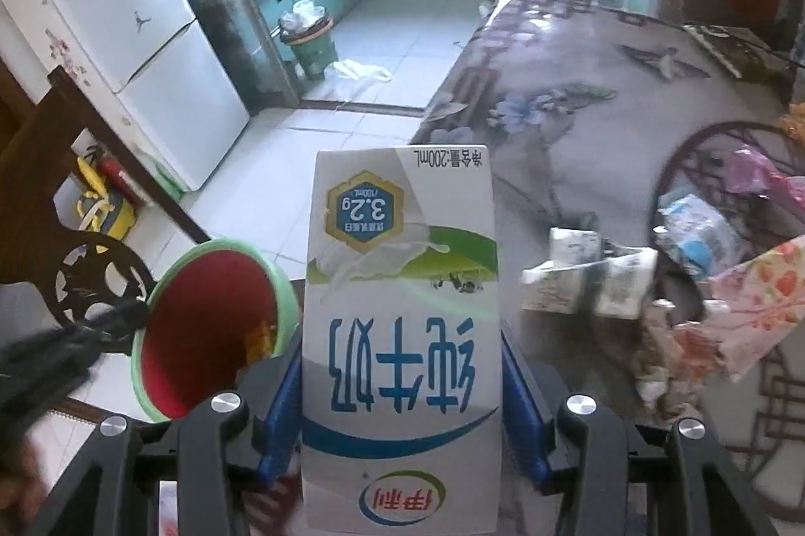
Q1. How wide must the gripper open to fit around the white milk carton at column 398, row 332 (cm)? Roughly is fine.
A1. 5

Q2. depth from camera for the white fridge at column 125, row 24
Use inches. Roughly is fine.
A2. 40

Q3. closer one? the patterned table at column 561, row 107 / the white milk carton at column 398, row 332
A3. white milk carton

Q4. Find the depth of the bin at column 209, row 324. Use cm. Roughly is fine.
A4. 54

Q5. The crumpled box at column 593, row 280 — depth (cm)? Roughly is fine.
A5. 22

